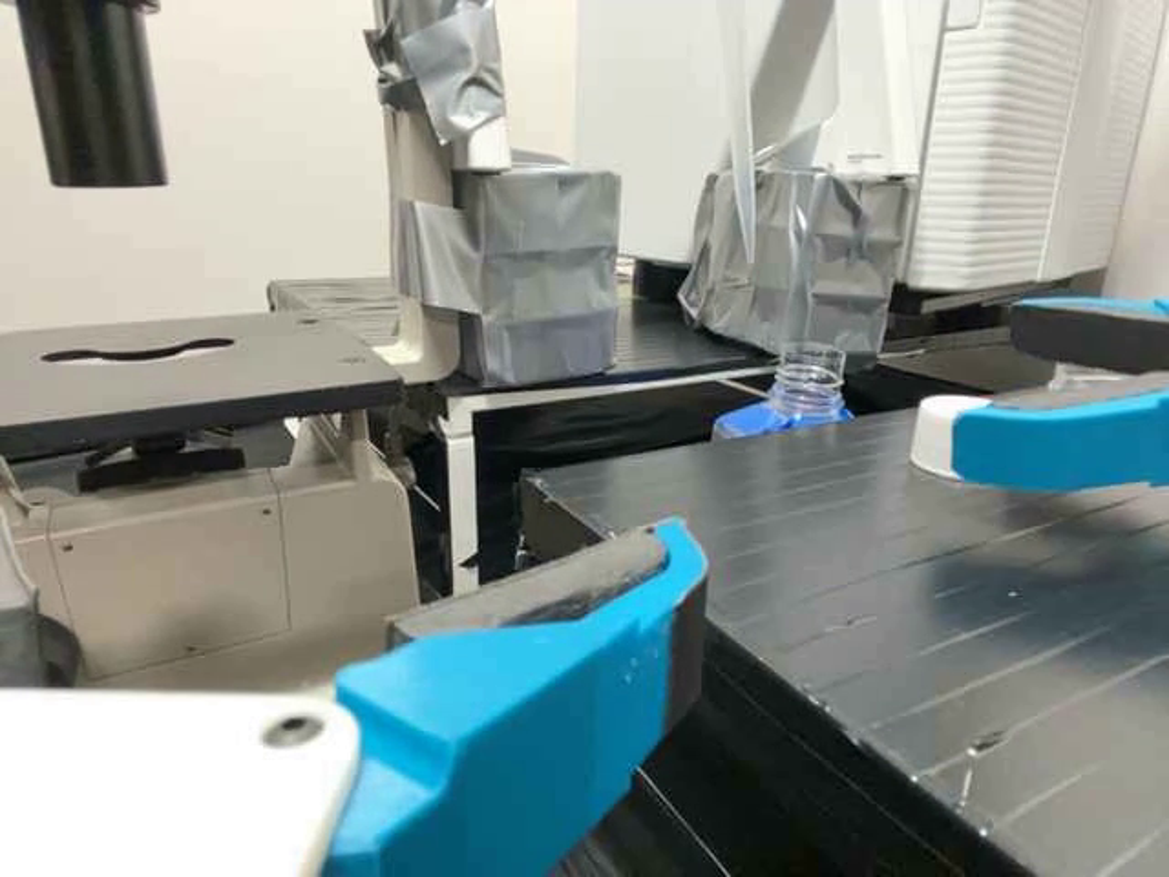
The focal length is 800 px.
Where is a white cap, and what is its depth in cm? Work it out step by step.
Location: (932, 452)
Opposite edges: (927, 471), (957, 396)
Size in pixels = sqrt((957 - 927)^2 + (471 - 396)^2) = 81 px
Actual size: about 3.4 cm
Distance from the camera = focal length * actual size / size in pixels = 800 * 3.4 / 81 = 33.6 cm
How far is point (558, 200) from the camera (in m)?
0.41
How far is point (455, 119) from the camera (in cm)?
36.2
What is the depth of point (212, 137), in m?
0.97
